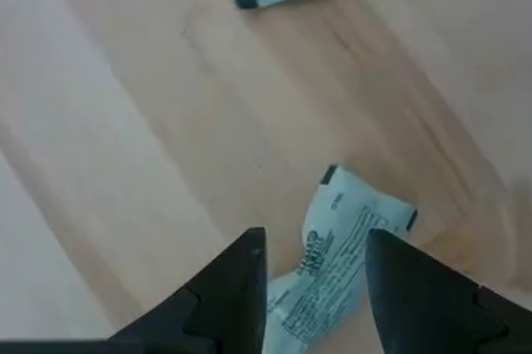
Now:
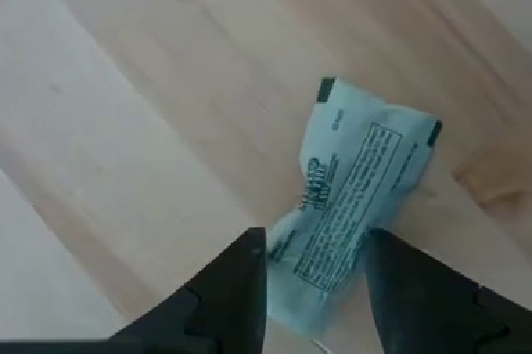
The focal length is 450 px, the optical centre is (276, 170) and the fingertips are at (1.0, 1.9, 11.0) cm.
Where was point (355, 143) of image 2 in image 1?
[349, 222]
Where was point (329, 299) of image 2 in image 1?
[307, 349]
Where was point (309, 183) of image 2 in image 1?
[307, 252]
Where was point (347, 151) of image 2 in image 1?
[341, 228]
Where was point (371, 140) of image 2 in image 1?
[363, 221]
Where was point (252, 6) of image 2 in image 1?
[270, 90]
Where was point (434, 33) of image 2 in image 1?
[418, 138]
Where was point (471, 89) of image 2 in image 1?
[441, 187]
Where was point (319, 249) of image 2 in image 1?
[307, 308]
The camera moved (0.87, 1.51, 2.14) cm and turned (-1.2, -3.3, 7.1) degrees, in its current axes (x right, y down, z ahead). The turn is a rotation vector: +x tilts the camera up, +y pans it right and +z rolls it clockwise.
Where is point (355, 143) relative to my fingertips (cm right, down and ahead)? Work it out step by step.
In image 1: (349, 222)
Lens distortion: small
With the camera's turn undone = (349, 222) rotated by (1.2, 3.3, -7.1) degrees = (381, 202)
Shift in y = 202 - 143 = 59 px
Pixels from centre = 202 - 170 = 32 px
Depth = (focal length * move down - pixels from centre * move ahead) / shift = (450 * 1.51 - 32 * 2.14) / 59 = (679.5 - 68.48) / 59 = 611.02 / 59 = 10.4 cm
Right of the camera = (x - centre x) * depth / focal length = (355 - 276) * 10.4 / 450 = 1.8 cm
Down from the camera = (y - centre y) * depth / focal length = (143 - 170) * 10.4 / 450 = -0.6 cm
Offset = (right, down, depth) - fingertips = (1.8, -0.6, 10.4) - (1.0, 1.9, 11.0) = (0.8, -2.5, -0.6) cm
Between the fingers? no
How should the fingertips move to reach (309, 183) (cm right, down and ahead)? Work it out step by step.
In image 1: (307, 252)
Lens distortion: small
With the camera's turn undone = (307, 252) rotated by (1.2, 3.3, -7.1) degrees = (342, 237)
Shift in y = 237 - 183 = 54 px
Pixels from centre = 237 - 170 = 67 px
Depth = (focal length * move down - pixels from centre * move ahead) / shift = (450 * 1.51 - 67 * 2.14) / 54 = (679.5 - 143.38) / 54 = 536.12 / 54 = 9.9 cm
Right of the camera = (x - centre x) * depth / focal length = (309 - 276) * 9.9 / 450 = 0.7 cm
Down from the camera = (y - centre y) * depth / focal length = (183 - 170) * 9.9 / 450 = 0.3 cm
Offset = (right, down, depth) - fingertips = (0.7, 0.3, 9.9) - (1.0, 1.9, 11.0) = (-0.3, -1.6, -1.1) cm
Between the fingers? no
